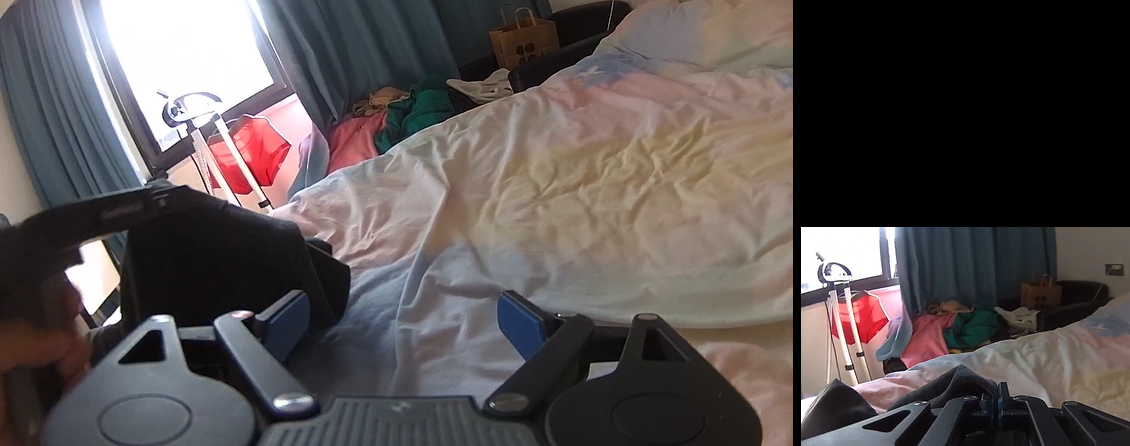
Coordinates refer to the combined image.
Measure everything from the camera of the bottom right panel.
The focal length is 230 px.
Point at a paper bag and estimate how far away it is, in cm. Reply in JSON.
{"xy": [1041, 295], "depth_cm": 173.4}
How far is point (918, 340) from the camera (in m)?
1.297
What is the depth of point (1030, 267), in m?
2.026
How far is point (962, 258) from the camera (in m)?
1.685
